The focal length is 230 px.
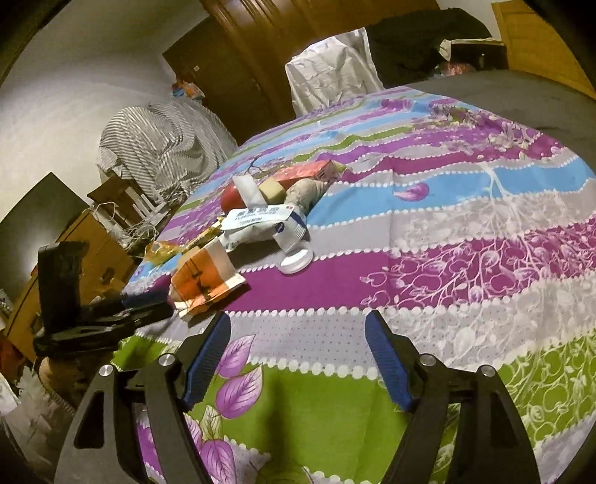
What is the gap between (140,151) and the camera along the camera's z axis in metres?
1.13

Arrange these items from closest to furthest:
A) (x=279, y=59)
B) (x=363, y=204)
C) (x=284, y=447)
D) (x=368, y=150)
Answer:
(x=284, y=447)
(x=363, y=204)
(x=368, y=150)
(x=279, y=59)

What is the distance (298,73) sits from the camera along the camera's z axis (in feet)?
3.65

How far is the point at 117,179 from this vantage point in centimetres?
116.7

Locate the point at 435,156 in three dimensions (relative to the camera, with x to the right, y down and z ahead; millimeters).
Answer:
(196, -141, 259)

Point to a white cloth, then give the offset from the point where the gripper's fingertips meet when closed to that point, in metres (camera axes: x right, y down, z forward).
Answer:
[332, 71], offset (0.215, -1.175, 0.933)

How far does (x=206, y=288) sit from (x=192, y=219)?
14.44 inches

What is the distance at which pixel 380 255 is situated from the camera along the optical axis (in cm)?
17.9

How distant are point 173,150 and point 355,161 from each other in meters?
1.38

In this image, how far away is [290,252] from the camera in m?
0.24

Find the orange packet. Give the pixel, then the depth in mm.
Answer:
[203, 279], 221 mm

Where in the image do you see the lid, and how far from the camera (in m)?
(296, 261), 0.221 m

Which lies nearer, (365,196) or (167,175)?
(365,196)

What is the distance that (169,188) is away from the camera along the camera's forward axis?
1.23m

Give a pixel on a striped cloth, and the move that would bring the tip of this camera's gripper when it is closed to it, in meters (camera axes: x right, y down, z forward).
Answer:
(160,142), offset (-0.910, -0.796, 1.065)

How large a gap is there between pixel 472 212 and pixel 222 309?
260mm

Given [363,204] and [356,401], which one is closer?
[356,401]

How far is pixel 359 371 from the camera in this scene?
0.391ft

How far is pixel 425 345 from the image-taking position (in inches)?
4.41

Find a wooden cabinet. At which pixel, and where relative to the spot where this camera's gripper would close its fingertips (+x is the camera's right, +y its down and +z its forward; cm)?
(99, 249), offset (-90.5, -6.5, 63.0)

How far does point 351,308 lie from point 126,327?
18.4 centimetres

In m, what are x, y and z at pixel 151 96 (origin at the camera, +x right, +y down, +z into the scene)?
(-1.467, -1.597, 1.529)

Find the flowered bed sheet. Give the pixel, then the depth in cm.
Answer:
(428,261), 15.4 cm
